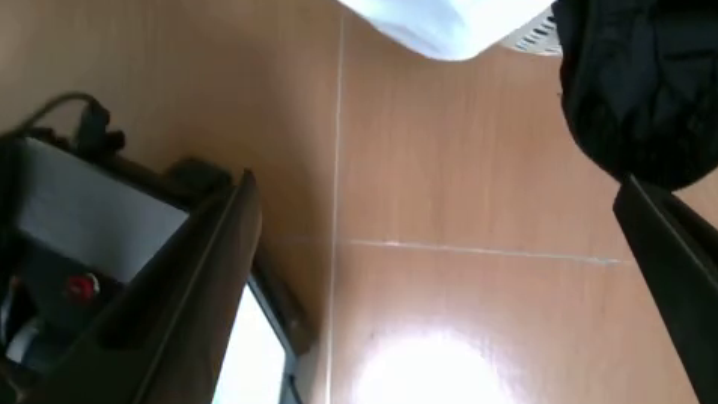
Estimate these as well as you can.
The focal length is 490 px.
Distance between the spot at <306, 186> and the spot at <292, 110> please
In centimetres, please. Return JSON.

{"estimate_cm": 11.2}

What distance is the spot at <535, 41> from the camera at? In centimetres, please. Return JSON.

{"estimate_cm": 51.7}

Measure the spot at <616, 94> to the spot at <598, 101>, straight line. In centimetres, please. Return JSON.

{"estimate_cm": 1.5}

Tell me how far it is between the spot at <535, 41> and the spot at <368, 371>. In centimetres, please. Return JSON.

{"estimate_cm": 53.4}

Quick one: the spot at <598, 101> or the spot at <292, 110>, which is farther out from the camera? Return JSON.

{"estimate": "spot at <292, 110>"}

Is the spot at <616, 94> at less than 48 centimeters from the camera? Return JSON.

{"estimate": true}

